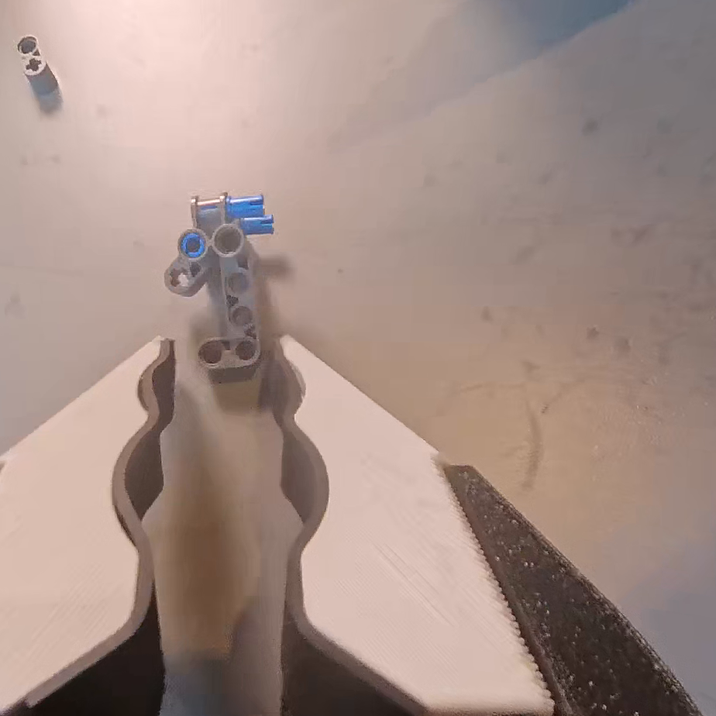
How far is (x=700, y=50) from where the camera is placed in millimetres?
185

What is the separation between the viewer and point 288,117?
17.8cm

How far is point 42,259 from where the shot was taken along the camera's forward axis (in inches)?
6.40

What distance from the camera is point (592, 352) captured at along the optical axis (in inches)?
6.19

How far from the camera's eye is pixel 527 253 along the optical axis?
0.543 feet

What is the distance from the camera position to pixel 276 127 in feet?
0.58
